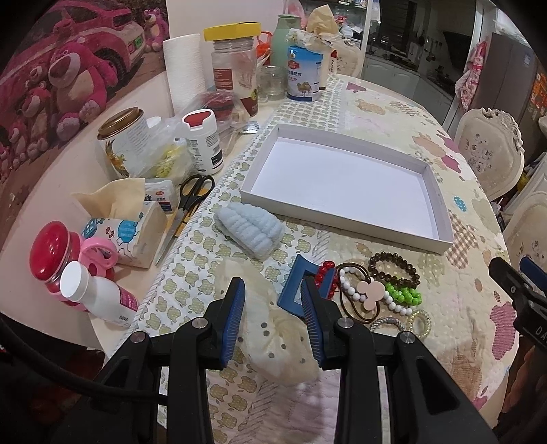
**Question:** Guess how far point (237, 214) is from the lens.
a: 0.481 meters
b: 0.252 meters
c: 0.132 meters
**Answer:** b

**Question:** Between point (235, 303) and point (377, 357), how far is it?
a: 0.068 meters
b: 0.043 meters
**Answer:** a

**Question:** If I'm looking through this camera, how far away is point (235, 303)?
a: 0.095 meters
b: 0.201 meters
c: 0.426 meters
d: 0.045 meters
**Answer:** a

**Question:** Find the distance between point (385, 190) and the camera.
a: 3.236 meters
b: 0.704 meters
c: 1.510 meters
d: 0.329 meters
**Answer:** d

**Question:** How far back from the lens is point (207, 182)?
a: 0.553 meters
b: 1.506 meters
c: 0.913 meters
d: 0.335 meters
**Answer:** d

